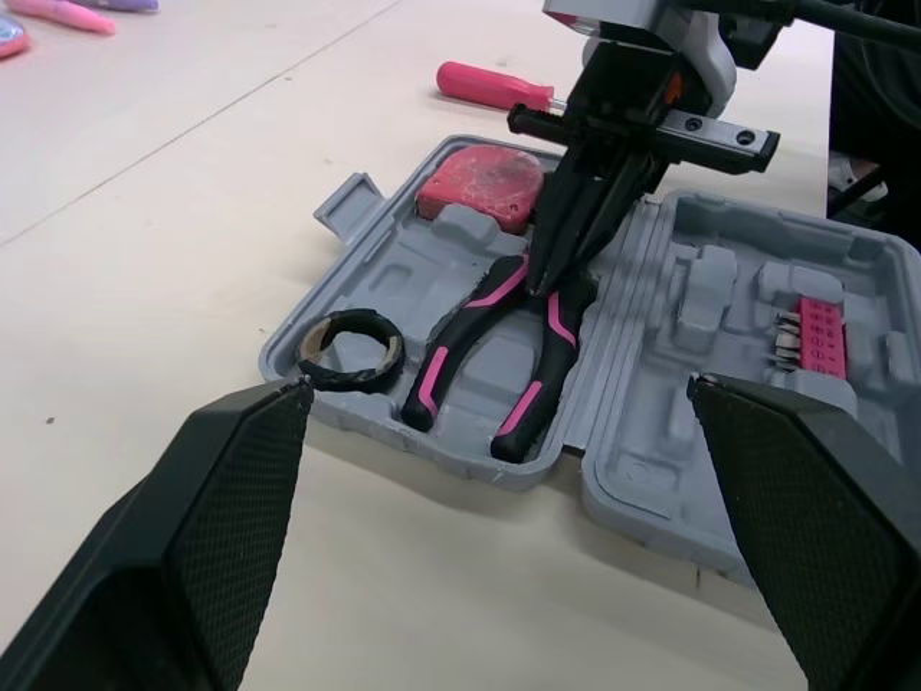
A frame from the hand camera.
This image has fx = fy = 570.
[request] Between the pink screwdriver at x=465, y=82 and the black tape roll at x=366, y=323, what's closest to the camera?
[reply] It looks like the black tape roll is nearer.
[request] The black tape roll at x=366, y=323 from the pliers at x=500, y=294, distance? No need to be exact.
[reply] That's roughly 2 inches.
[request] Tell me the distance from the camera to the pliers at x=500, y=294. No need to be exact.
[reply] The depth is 10 inches.
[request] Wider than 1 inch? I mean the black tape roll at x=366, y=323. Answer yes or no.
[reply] Yes
